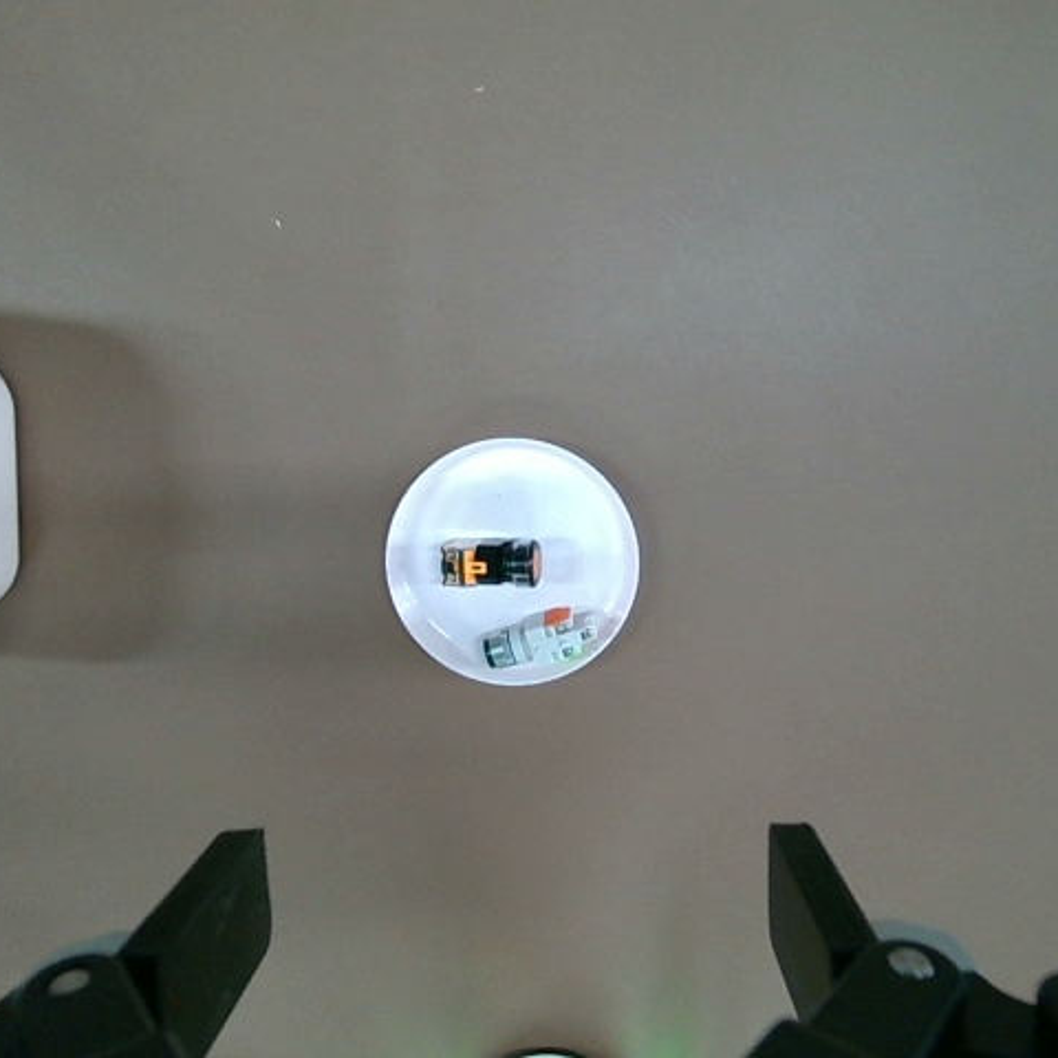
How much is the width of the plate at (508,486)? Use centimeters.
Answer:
18.4 cm
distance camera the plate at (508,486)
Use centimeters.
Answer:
62.5 cm
